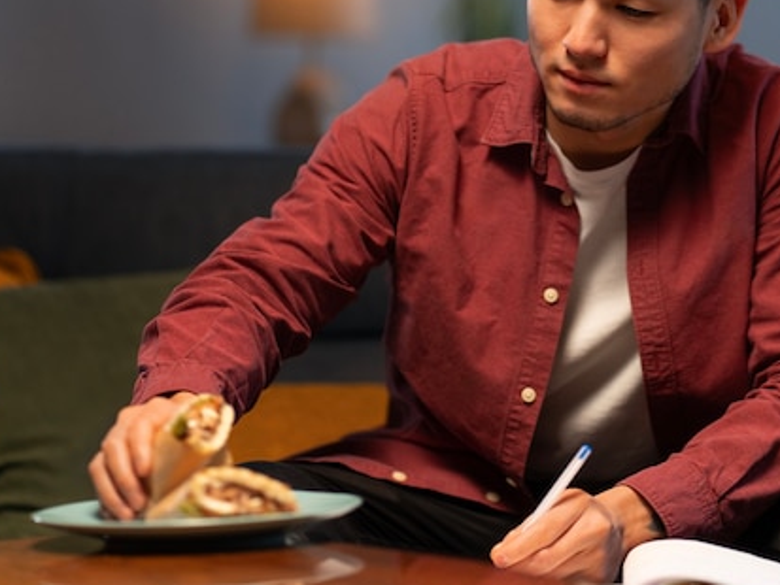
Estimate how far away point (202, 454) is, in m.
1.601
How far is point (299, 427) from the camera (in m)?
2.510
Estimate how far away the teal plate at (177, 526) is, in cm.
159.4
